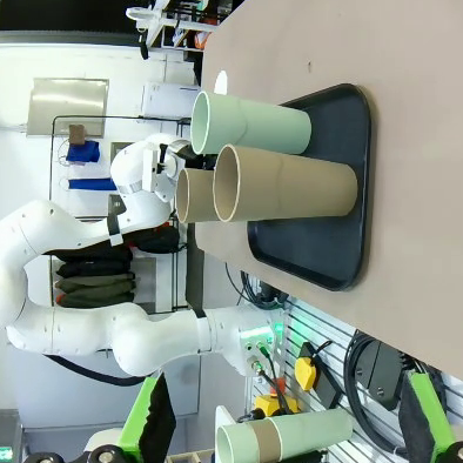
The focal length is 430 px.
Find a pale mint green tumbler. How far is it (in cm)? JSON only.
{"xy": [223, 119], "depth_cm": 51.7}
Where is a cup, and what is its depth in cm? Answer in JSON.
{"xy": [257, 183], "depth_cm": 43.3}
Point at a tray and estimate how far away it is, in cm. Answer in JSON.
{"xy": [321, 249], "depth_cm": 58.2}
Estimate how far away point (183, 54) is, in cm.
400.7
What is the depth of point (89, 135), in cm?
391.0
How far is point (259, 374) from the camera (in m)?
0.98
